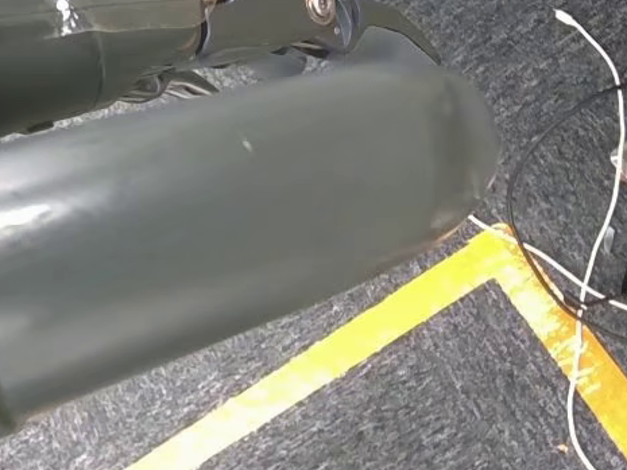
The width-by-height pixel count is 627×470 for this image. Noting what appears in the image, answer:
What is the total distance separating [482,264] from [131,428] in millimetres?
494

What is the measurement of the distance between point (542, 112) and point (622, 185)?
4.61 inches

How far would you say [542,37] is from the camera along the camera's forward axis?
2.257ft

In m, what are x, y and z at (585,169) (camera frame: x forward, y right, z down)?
(0.643, 0.294, -0.072)

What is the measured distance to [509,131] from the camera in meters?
0.679

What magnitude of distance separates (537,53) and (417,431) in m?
0.454

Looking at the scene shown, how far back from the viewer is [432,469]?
631 millimetres

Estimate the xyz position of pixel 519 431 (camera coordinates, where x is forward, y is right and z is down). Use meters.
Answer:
(0.611, 0.213, 0.204)

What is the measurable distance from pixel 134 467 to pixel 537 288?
0.545 m

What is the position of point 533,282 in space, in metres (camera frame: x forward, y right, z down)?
(0.637, 0.235, 0.051)

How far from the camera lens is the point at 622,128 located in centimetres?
63.7

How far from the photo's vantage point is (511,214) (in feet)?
2.160

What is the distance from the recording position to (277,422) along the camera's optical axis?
69.6 centimetres

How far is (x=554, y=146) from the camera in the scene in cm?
65.9

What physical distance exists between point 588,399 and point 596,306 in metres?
0.094

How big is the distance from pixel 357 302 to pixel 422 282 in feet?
0.261

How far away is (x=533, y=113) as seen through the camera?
2.210 feet

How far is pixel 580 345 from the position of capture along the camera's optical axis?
610 millimetres
